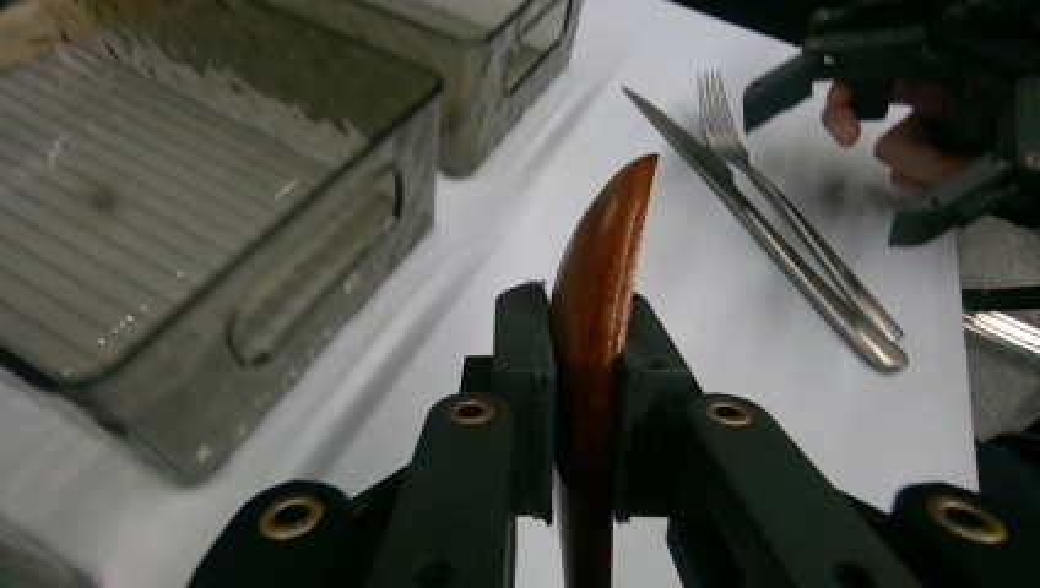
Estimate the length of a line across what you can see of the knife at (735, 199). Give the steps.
True size ≈ 22.0 cm
Endpoints: (633, 91), (896, 368)
Size in pixels = √((896 − 633)² + (368 − 91)²) = 382 px
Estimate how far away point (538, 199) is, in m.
0.279
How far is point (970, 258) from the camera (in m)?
1.203
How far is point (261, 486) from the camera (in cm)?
17.8
